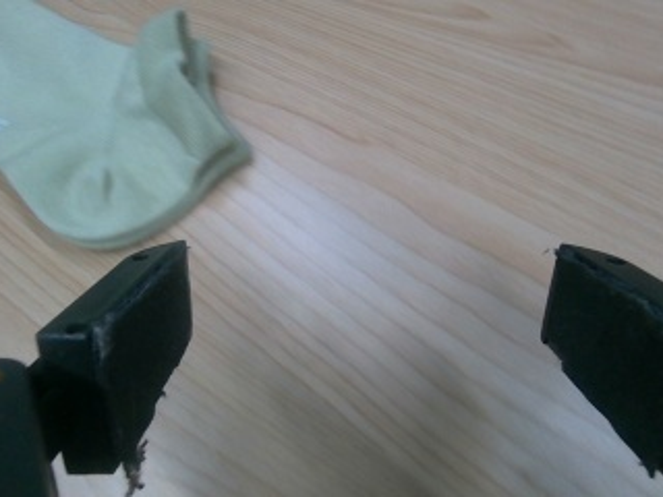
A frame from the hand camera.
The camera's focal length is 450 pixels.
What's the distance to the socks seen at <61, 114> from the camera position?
Around 17.4 centimetres.
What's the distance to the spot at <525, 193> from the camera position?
Around 15.6 centimetres.
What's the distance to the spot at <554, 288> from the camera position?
Around 9.2 centimetres.
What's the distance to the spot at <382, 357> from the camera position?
Around 13.0 centimetres.
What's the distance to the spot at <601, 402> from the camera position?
Around 8.0 centimetres.
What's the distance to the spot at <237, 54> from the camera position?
Around 20.1 centimetres.
